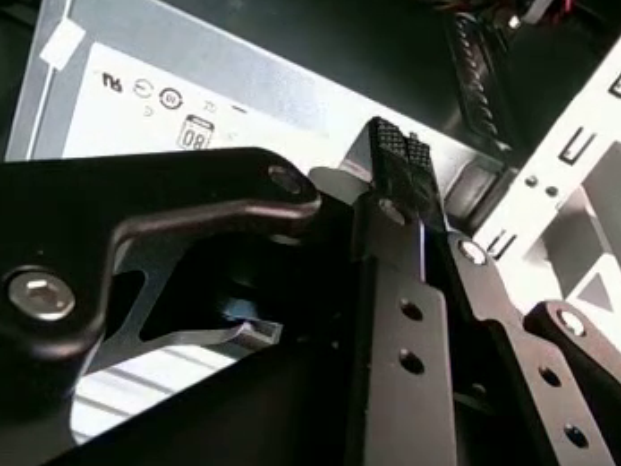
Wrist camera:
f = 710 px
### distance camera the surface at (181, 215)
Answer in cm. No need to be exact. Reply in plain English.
Looking through the camera, the surface at (181, 215) is about 10 cm away.

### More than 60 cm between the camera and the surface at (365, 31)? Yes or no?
No

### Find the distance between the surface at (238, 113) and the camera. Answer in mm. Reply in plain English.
In camera coordinates, the surface at (238, 113) has a depth of 210 mm.

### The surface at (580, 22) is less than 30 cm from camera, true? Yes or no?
Yes

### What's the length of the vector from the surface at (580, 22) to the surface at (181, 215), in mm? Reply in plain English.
Going straight from the surface at (580, 22) to the surface at (181, 215) covers 138 mm.

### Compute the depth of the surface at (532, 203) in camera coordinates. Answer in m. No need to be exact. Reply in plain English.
Looking through the camera, the surface at (532, 203) is about 0.20 m away.

